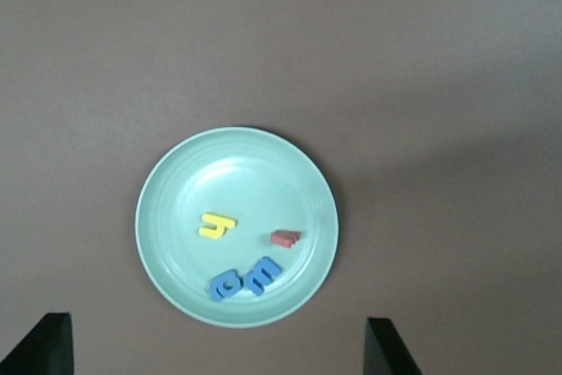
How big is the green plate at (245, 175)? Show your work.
Actual size ~ 19.9 cm
Edges: (135, 227), (338, 227)
Size in pixels = 338 - 135 = 203 px
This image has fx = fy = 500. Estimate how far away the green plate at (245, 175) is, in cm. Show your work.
Distance = focal length * actual size / size in pixels = 500 * 19.9 / 203 = 49.0 cm
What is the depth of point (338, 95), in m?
0.494
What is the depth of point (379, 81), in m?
0.490
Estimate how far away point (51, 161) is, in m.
0.519
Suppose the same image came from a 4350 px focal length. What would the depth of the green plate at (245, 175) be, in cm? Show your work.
Distance = focal length * actual size / size in pixels = 4350 * 19.9 / 203 = 426.4 cm
